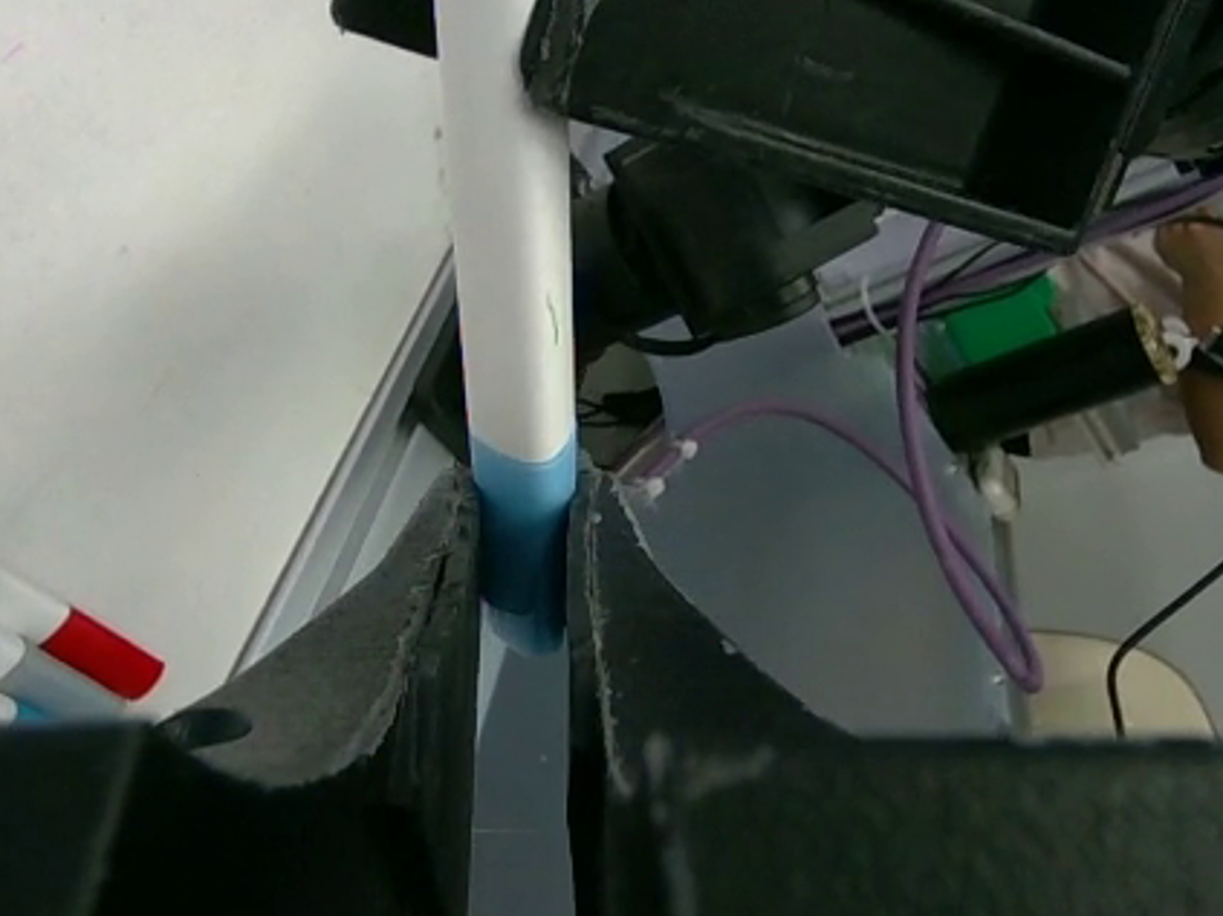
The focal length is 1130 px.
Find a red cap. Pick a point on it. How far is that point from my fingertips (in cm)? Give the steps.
Where the fingertips would meet: at (548, 487), depth ≈ 14.8 cm
Red cap: at (93, 651), depth ≈ 27.4 cm
Forward = object depth - fingertip depth = 27.4 - 14.8 = 12.6 cm
Right of the fingertips ≈ -11.8 cm
Down from the fingertips ≈ 6.2 cm
Straight-line distance = √(forward² + right² + down²) = √(12.6² + (-11.8)² + 6.2²) = 18.3 cm
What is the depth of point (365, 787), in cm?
7.6
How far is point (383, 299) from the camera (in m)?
0.43
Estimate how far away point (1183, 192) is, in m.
0.66
